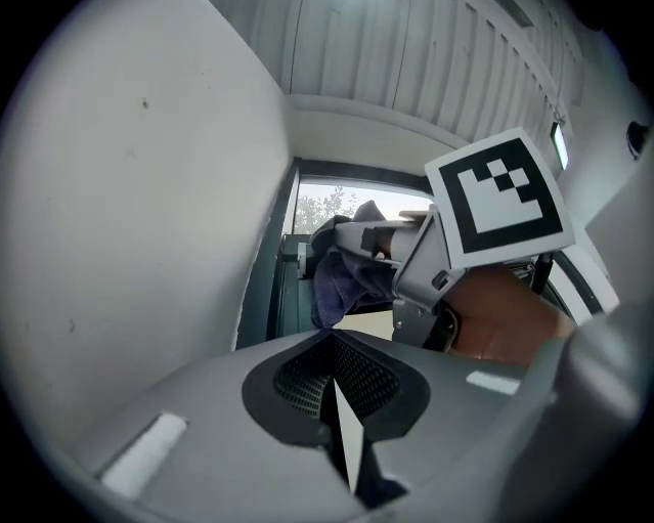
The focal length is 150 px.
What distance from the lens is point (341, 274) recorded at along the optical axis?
0.169 m

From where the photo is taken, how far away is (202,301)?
0.093 meters

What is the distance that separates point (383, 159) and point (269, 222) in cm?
95.2

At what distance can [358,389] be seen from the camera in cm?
7.7

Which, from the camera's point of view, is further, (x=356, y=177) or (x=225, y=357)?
(x=356, y=177)

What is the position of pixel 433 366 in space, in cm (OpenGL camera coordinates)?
(4.9, -5.0, -5.6)

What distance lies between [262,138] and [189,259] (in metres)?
0.248

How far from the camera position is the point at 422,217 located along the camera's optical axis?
85 millimetres

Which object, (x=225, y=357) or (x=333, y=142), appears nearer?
(x=225, y=357)

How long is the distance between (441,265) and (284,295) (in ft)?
0.593

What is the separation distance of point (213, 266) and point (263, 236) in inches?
5.88

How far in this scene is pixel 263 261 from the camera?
0.696ft

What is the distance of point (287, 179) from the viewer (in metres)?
0.486

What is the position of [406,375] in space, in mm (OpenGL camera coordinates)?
(34, -50, -54)

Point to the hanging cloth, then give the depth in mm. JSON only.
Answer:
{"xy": [342, 284], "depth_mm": 163}

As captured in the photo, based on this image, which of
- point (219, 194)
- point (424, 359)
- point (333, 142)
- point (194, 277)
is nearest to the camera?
point (424, 359)

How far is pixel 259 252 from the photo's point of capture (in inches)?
8.87

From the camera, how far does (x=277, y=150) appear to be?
14.14 inches
